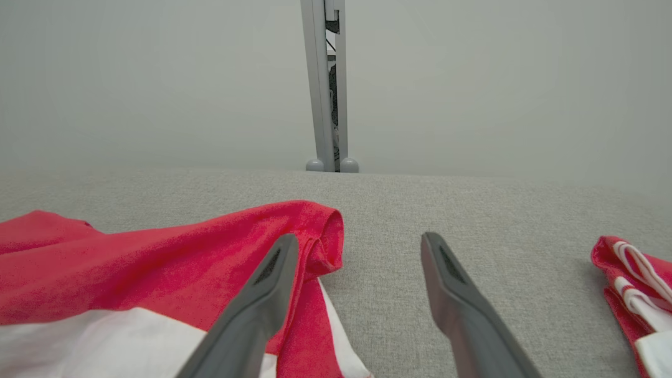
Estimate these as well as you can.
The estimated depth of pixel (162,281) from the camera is 15.1cm.
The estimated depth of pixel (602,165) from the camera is 58.8cm.
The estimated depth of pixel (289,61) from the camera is 56.3cm.
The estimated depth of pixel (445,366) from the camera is 15.2cm.
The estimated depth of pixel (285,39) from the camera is 54.4cm.
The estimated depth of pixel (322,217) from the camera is 18.6cm.
